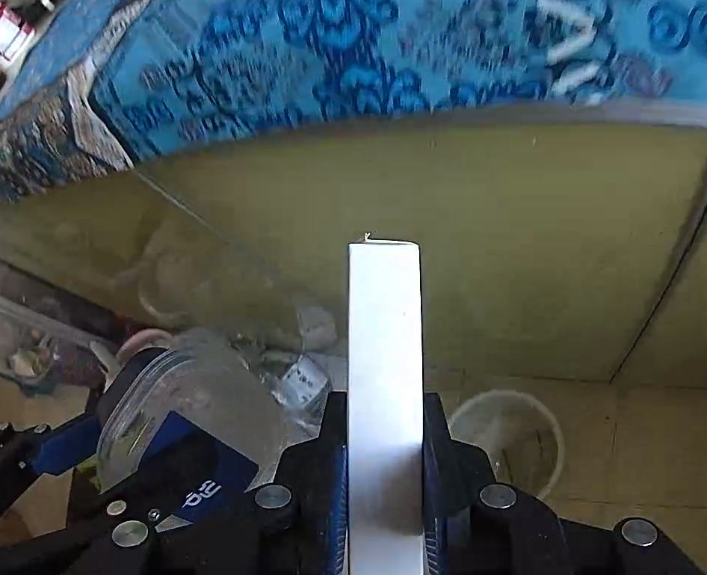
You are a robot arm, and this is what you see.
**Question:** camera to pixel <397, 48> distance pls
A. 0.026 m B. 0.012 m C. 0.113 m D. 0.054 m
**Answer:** C

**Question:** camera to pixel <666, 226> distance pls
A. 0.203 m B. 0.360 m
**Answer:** A

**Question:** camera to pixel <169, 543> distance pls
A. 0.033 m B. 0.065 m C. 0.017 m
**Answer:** B

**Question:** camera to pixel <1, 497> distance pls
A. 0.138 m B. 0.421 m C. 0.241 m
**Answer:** A

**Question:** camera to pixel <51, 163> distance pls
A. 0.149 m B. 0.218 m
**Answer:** B

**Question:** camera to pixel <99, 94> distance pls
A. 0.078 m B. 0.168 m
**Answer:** B

